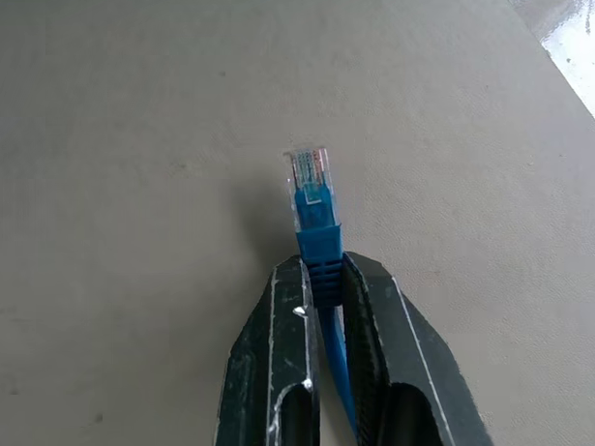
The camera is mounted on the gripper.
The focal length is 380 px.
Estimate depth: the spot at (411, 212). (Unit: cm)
11.6cm
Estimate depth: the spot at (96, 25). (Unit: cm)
11.2cm
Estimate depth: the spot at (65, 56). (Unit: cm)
10.9cm
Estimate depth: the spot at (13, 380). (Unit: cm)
8.9cm
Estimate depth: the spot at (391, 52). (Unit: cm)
12.6cm
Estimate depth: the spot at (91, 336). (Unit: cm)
9.4cm
